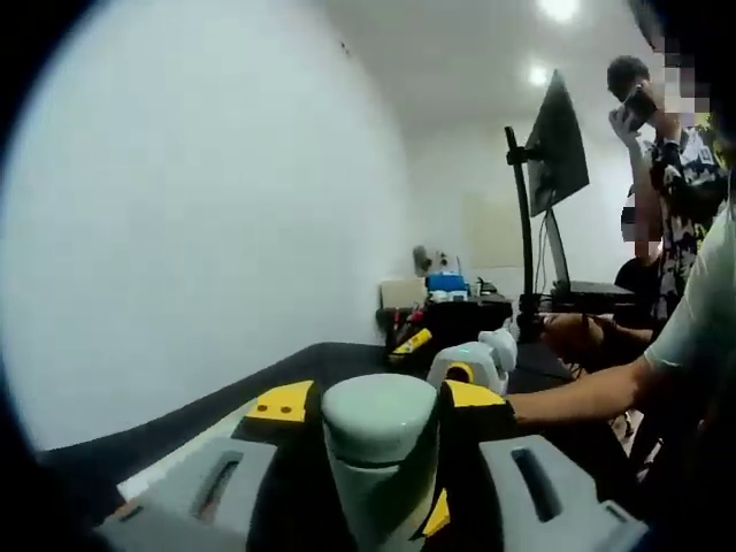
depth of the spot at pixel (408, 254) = 1926 mm
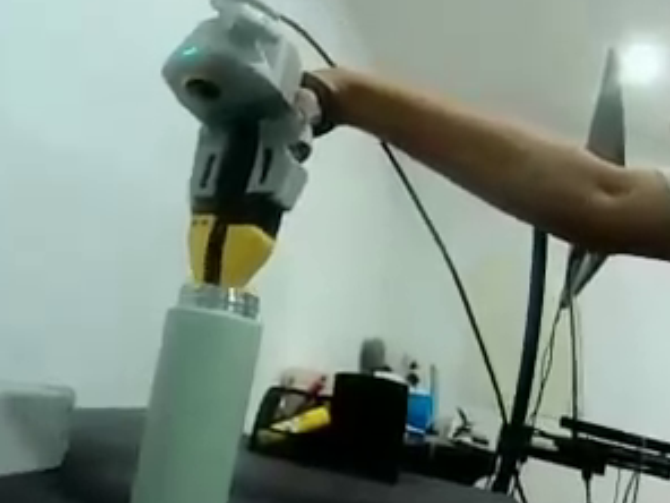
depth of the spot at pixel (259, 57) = 279 mm
